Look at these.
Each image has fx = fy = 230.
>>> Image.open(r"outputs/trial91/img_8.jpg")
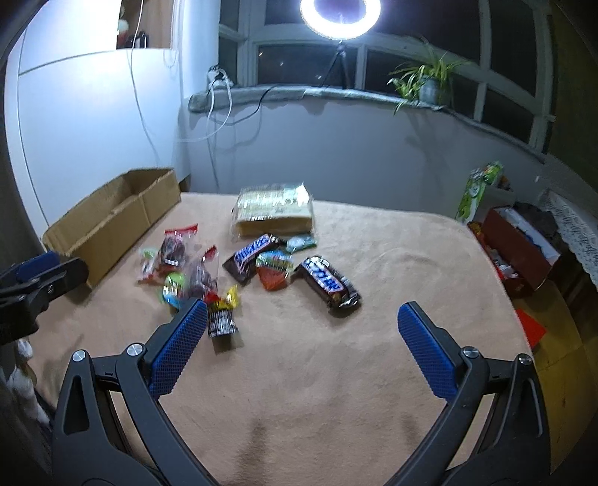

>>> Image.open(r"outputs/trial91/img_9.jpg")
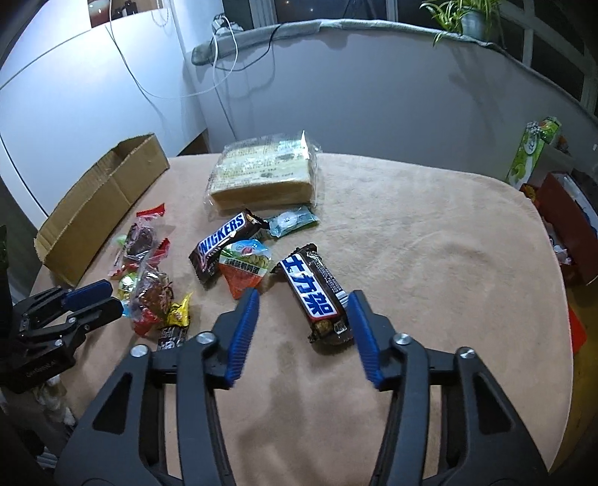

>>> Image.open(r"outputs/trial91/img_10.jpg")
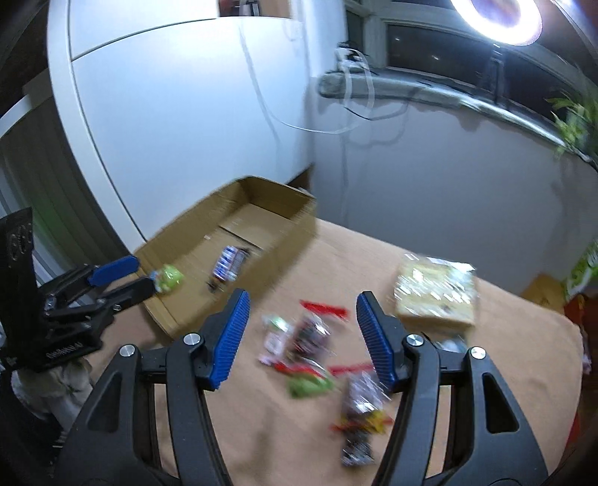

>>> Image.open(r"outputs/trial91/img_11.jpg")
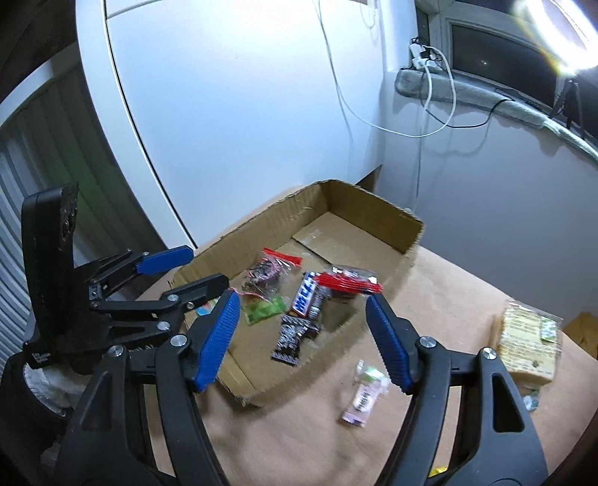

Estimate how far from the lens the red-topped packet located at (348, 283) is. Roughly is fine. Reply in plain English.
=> Along the camera's viewing axis, the red-topped packet located at (348, 283) is 186 millimeters out.
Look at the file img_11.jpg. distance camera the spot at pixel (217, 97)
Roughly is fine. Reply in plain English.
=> The spot at pixel (217, 97) appears at a camera distance of 269 millimeters.
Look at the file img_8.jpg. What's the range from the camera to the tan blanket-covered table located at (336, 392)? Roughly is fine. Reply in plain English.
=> The tan blanket-covered table located at (336, 392) appears at a camera distance of 153 millimeters.
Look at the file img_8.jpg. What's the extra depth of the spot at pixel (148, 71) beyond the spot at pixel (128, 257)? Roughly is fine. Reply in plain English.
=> The additional distance from the camera to the spot at pixel (148, 71), beyond the spot at pixel (128, 257), is 184 millimeters.
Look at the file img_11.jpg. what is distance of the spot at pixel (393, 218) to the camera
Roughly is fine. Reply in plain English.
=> Measured from the camera, the spot at pixel (393, 218) is 267 millimeters away.
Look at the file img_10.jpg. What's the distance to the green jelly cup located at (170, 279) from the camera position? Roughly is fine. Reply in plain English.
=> Looking through the camera, the green jelly cup located at (170, 279) is about 285 millimeters away.
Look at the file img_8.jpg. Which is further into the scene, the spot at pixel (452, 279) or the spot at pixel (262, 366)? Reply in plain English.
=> Out of the spot at pixel (452, 279) and the spot at pixel (262, 366), the one further from the camera is the spot at pixel (452, 279).
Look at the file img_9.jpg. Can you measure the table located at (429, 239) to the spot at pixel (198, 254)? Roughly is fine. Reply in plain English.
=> The estimated distance from the spot at pixel (198, 254) to the table located at (429, 239) is 205 millimeters.
